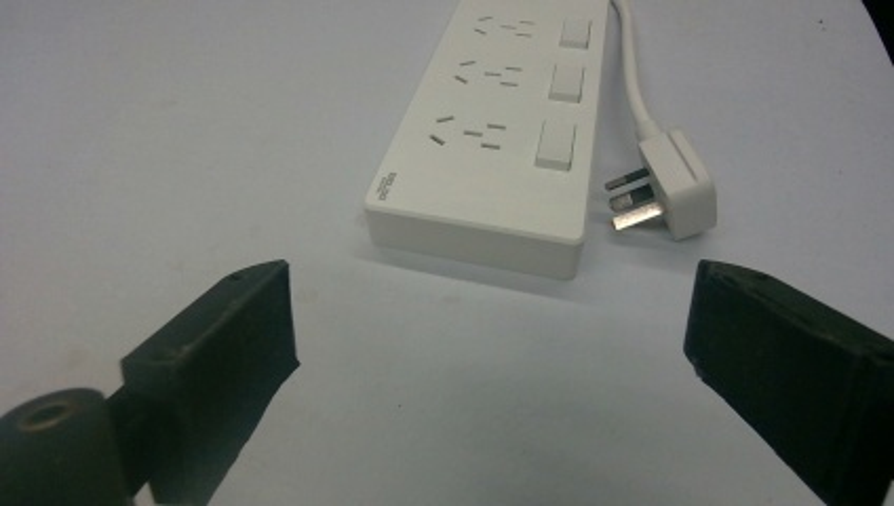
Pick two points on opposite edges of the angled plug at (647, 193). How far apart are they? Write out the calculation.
True size ≈ 4.1 cm
Endpoints: (610, 206), (708, 173)
Size in pixels = √((708 − 610)² + (206 − 173)²) = 103 px
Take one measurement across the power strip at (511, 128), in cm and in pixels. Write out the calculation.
True size ≈ 8.2 cm
Endpoints: (408, 112), (594, 141)
Size in pixels = √((594 − 408)² + (141 − 112)²) = 188 px
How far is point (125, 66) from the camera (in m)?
0.29
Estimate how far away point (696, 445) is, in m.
0.14
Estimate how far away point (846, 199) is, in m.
0.20
